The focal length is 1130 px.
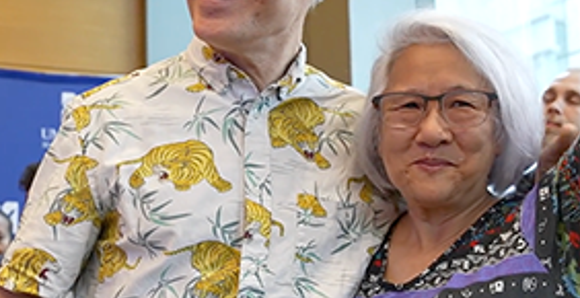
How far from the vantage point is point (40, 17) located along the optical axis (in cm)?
554

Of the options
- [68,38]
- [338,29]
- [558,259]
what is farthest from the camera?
[68,38]

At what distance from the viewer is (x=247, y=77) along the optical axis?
155cm

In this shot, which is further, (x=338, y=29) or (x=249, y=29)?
(x=338, y=29)

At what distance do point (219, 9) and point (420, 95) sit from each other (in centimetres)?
29

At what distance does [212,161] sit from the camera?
1.49m

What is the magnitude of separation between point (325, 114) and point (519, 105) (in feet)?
0.95

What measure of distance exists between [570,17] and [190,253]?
2.33 metres

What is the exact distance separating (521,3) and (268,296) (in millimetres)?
2469

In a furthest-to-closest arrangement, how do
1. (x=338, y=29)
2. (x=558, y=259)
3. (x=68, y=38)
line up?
(x=68, y=38) → (x=338, y=29) → (x=558, y=259)

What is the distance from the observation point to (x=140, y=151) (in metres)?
1.47

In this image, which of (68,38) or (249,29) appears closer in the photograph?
(249,29)

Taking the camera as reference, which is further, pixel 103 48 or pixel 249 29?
pixel 103 48

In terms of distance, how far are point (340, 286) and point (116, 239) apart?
298 millimetres

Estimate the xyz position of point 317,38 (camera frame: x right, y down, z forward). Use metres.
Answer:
(0.09, -0.38, 3.91)

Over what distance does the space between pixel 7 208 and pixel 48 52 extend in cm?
99

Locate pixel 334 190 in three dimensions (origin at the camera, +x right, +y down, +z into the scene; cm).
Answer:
(6, 6, 155)

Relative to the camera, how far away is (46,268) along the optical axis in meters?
1.43

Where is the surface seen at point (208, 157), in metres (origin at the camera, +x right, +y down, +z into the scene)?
(-0.11, 0.01, 1.49)

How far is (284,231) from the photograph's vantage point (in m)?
1.48

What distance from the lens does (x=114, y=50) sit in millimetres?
5704

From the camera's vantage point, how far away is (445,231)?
1476 millimetres

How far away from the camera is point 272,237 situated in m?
1.47
